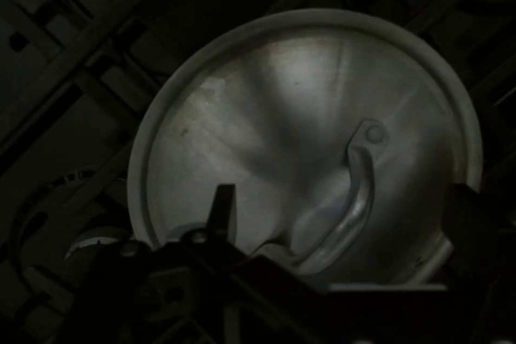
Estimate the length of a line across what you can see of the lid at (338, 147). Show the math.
True size ≈ 17.7 cm
Opposite edges: (149, 107), (479, 178)
Size in pixels = sqrt((479 - 149)^2 + (178 - 107)^2) = 338 px
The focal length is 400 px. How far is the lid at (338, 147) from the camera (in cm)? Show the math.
Distance = focal length * true size / size in pixels = 400 * 17.7 / 338 = 20.9 cm
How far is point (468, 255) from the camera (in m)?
0.143
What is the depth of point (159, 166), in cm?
21.0
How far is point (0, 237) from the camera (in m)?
0.265
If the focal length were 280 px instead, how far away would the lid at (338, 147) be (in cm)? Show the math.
Distance = focal length * true size / size in pixels = 280 * 17.7 / 338 = 14.7 cm
